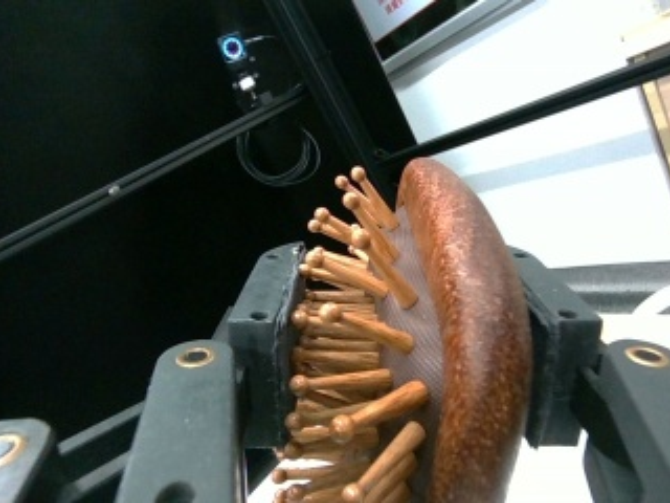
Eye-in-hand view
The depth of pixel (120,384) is 1.17 m.
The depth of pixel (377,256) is 0.10 m.
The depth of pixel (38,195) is 1.09 m.
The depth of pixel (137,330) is 1.20 m.
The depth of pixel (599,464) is 0.07 m.
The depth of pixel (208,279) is 1.32 m.
